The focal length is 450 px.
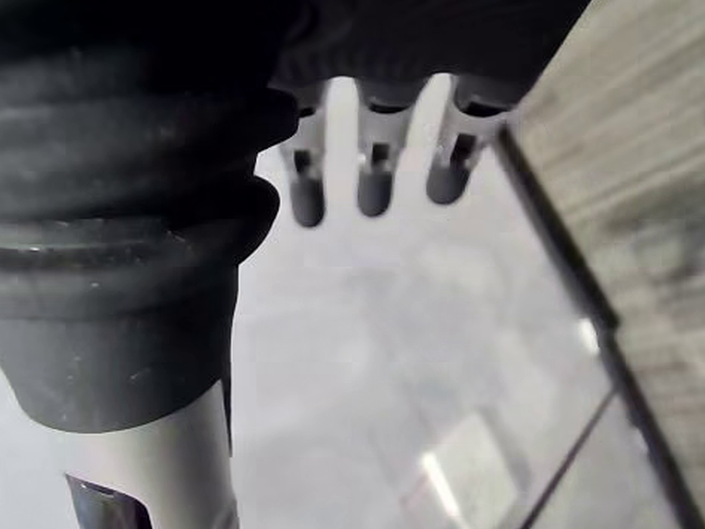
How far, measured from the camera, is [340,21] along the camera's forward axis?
0.073 m

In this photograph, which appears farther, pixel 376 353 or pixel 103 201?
pixel 376 353

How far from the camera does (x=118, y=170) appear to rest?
0.154ft

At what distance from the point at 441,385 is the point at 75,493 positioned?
0.369 metres

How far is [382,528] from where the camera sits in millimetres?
327

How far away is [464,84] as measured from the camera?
12.2 centimetres

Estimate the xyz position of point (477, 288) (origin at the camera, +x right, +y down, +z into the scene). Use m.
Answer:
(0.135, 0.026, 0.487)

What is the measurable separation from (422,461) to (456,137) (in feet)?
0.984

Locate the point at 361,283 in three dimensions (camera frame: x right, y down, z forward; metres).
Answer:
(0.008, 0.017, 0.387)

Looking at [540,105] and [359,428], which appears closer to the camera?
[359,428]

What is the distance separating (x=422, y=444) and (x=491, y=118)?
307mm

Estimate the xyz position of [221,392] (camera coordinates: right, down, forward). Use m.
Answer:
(-0.021, 0.021, 0.073)

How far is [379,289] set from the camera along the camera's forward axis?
1.307 feet

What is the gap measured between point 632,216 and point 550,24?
0.578 metres

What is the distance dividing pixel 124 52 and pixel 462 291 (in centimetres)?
45.1

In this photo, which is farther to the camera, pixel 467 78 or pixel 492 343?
pixel 492 343

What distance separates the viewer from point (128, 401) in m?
0.060

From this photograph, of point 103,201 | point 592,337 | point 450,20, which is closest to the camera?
point 103,201

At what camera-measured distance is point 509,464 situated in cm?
43.0

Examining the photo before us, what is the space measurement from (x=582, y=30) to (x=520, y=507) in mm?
542

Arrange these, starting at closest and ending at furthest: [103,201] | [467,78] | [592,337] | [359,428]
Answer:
[103,201], [467,78], [359,428], [592,337]

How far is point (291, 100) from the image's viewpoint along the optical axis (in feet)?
0.216

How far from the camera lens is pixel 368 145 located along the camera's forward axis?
0.569 ft
